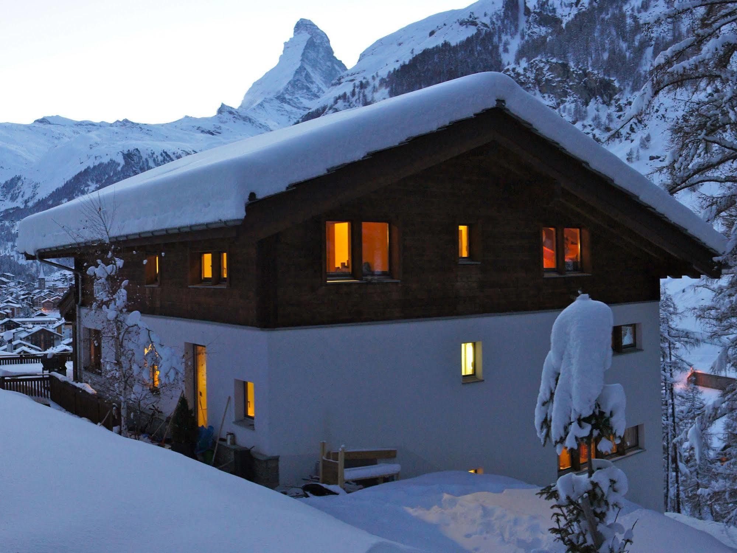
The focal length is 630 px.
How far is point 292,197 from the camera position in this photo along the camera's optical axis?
975 centimetres

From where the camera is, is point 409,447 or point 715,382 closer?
point 409,447

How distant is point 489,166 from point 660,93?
3498 millimetres

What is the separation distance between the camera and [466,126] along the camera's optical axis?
11.5 meters

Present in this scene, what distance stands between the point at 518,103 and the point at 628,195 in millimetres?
3553

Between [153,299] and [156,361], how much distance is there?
9.86ft

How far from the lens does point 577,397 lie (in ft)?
20.5

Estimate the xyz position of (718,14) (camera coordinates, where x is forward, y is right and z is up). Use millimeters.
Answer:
(10844, 5973, 4474)

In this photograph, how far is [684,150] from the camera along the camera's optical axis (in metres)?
11.1

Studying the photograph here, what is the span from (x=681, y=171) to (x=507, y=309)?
420 cm

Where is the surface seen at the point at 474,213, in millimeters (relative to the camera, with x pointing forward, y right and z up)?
(12938, 2165, 1278)

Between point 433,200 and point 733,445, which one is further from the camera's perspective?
point 733,445

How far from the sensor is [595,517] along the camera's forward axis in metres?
6.48

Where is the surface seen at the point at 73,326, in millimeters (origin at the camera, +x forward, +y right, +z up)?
(19812, -9198, -1554)

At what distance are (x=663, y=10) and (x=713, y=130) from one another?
2.35 meters

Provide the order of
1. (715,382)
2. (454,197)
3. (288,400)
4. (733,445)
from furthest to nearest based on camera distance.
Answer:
(715,382) > (733,445) > (454,197) > (288,400)

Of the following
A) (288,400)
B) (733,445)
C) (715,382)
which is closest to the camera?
(288,400)

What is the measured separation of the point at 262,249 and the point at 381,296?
245 cm

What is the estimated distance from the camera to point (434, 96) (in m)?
10.7

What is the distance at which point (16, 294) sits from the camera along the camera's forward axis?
72.8 metres

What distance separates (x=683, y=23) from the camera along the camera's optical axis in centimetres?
1130

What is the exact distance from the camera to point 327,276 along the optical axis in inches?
439
